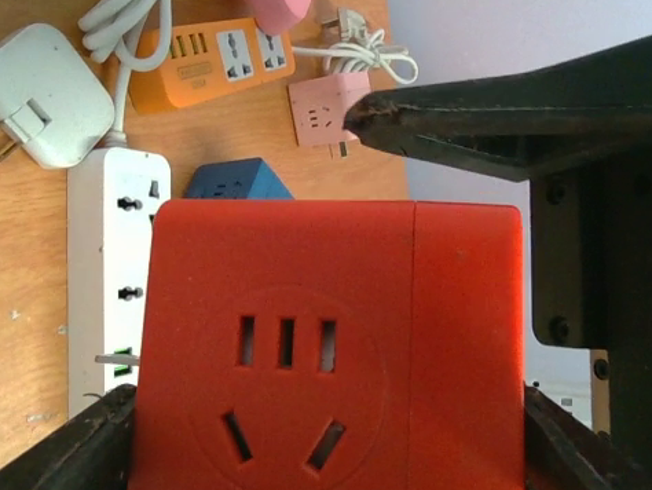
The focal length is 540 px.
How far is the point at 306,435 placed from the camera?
78mm

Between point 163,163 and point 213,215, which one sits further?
point 163,163

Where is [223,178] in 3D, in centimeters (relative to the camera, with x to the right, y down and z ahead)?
(-7.0, -4.6, 36.3)

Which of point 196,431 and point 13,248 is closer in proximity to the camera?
point 196,431

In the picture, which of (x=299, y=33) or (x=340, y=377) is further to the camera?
(x=299, y=33)

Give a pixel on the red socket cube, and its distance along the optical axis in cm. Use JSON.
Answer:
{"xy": [325, 365], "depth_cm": 8.1}

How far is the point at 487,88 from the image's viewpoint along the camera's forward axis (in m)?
0.105

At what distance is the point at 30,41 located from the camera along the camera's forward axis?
0.260m

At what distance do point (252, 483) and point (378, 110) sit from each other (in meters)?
0.070

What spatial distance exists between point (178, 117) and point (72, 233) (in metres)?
0.120

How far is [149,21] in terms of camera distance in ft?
1.029

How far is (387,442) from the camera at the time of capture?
0.076 m

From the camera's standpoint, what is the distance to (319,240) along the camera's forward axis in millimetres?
82

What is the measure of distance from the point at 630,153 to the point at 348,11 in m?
0.450

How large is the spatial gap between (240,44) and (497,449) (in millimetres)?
363

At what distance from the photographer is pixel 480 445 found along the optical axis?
0.244ft

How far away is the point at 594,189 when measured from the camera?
150 millimetres

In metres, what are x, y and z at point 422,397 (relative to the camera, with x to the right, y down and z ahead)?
(0.014, 0.021, 0.077)
